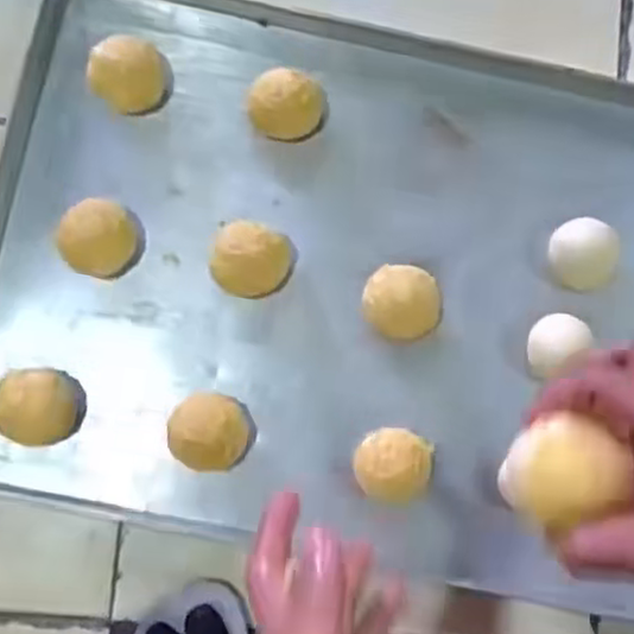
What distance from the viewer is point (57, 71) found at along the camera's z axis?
2.281 ft

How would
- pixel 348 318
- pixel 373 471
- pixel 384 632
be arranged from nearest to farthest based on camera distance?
1. pixel 384 632
2. pixel 373 471
3. pixel 348 318

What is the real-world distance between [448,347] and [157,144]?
0.304 m

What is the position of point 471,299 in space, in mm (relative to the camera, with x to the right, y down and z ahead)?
(135, -15, 675)

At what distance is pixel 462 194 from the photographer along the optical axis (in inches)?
26.23

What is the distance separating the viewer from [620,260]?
0.671 metres

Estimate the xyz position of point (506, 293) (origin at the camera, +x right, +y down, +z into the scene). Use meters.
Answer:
(0.165, -0.020, 0.676)

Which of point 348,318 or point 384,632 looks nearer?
point 384,632

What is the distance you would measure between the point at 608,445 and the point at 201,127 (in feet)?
1.557

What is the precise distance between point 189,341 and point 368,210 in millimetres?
188

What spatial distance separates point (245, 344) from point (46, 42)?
1.015ft

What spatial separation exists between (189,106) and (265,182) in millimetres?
95

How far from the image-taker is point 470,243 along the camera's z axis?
2.206ft

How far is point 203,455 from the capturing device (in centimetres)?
63.1

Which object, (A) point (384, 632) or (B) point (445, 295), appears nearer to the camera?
(A) point (384, 632)

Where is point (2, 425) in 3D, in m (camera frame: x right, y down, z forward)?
(-0.245, 0.085, 0.638)

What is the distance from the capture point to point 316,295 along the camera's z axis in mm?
676

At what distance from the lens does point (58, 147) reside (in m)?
0.684

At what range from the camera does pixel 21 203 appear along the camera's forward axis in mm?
681

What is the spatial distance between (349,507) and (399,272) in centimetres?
20.1

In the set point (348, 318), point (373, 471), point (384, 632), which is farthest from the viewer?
point (348, 318)

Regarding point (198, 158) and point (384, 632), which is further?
point (198, 158)

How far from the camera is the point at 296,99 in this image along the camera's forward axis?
660 mm
